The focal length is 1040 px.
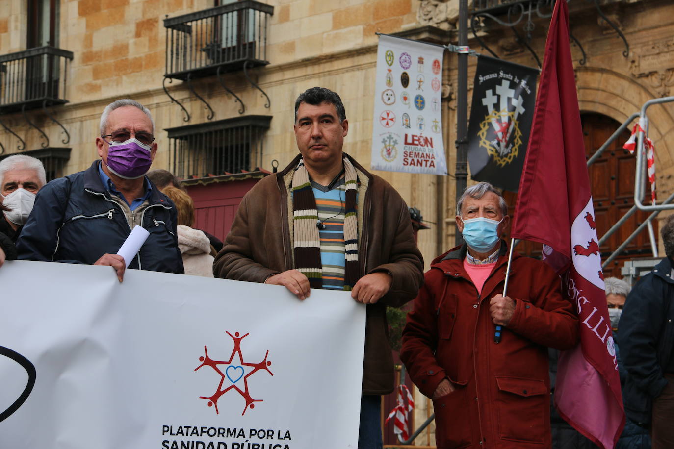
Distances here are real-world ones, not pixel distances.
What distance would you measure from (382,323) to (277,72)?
12777mm

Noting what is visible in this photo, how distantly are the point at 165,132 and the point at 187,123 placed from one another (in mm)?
673

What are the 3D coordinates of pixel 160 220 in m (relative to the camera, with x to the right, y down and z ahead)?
(-0.76, -0.02, 4.44)

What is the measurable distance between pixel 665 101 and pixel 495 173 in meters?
3.75

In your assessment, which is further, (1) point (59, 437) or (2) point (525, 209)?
(2) point (525, 209)

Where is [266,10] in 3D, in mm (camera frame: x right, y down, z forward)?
(-1155, -3520, 17016)

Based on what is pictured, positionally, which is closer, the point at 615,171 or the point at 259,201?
the point at 259,201

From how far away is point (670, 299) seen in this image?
5.79m

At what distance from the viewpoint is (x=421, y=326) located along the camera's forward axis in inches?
196

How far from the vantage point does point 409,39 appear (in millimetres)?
11469

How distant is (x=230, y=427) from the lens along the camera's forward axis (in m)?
4.09

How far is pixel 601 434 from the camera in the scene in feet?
15.8

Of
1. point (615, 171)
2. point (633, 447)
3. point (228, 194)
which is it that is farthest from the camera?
point (615, 171)

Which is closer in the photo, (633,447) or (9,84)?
(633,447)

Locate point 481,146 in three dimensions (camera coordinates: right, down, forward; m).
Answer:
(1.53, -0.82, 10.92)

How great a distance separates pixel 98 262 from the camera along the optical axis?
406 centimetres

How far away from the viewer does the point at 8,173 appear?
5039mm

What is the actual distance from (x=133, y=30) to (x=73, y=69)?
1727 millimetres

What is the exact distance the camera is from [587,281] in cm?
497

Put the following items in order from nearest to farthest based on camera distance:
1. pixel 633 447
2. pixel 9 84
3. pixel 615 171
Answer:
pixel 633 447
pixel 615 171
pixel 9 84

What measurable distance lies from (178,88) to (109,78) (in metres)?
1.98

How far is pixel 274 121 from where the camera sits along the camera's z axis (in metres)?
16.7

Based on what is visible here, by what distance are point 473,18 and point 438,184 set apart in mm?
2346
